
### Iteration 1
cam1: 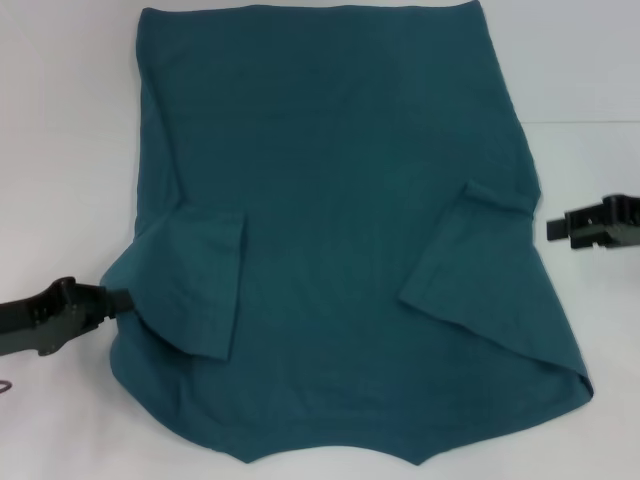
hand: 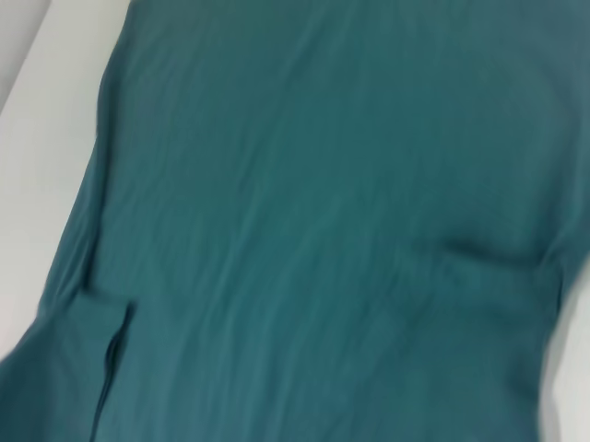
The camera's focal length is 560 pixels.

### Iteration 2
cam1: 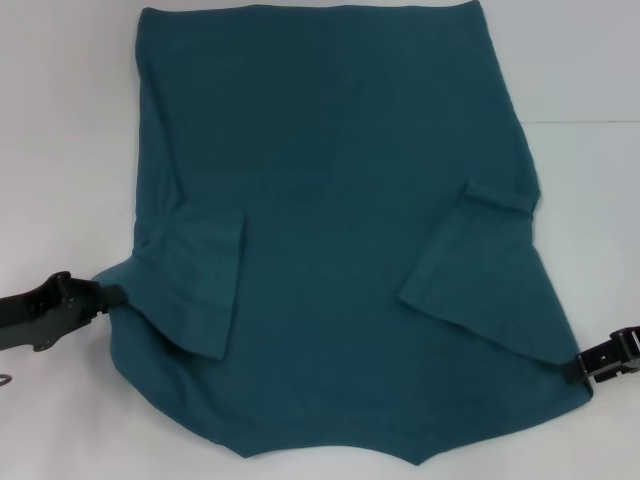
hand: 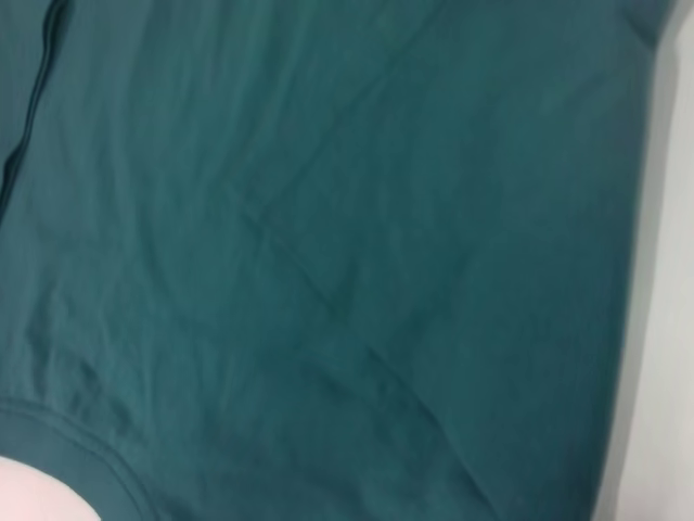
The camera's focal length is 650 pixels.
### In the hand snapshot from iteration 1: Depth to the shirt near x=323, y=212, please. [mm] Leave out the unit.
380

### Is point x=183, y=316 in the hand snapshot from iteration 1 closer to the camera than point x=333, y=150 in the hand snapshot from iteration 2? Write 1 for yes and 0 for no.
0

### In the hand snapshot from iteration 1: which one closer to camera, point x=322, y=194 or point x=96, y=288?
point x=322, y=194

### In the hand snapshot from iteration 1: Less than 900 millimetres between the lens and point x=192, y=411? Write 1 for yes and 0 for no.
1

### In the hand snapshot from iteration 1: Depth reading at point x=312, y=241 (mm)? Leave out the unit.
374

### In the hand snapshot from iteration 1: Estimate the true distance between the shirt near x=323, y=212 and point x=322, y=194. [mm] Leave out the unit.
14

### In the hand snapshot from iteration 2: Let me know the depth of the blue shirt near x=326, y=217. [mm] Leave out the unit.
260

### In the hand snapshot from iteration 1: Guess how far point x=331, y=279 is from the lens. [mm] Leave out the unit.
351

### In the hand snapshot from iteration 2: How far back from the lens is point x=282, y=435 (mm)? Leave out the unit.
251

